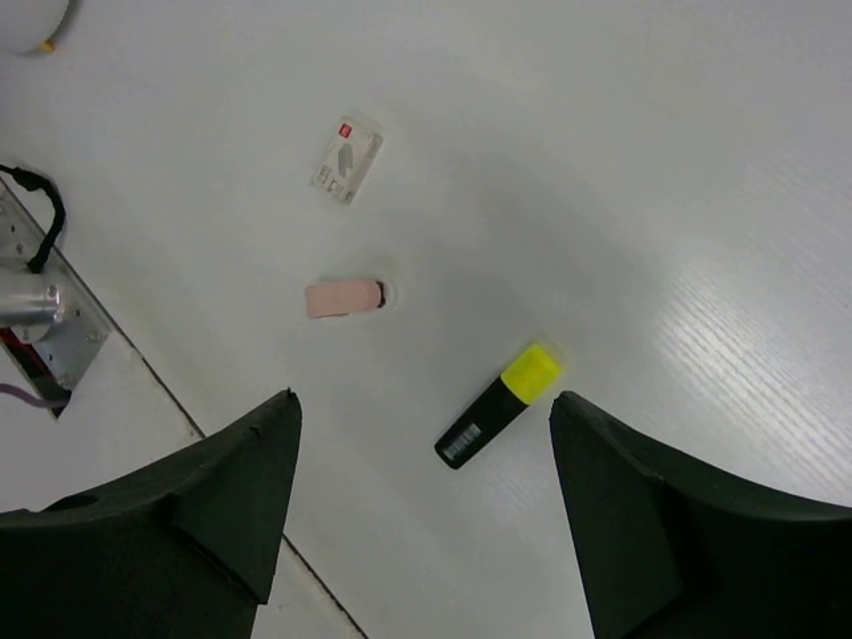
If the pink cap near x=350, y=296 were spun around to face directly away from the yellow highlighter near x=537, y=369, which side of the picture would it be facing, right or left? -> left
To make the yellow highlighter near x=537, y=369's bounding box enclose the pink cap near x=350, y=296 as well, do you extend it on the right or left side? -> left
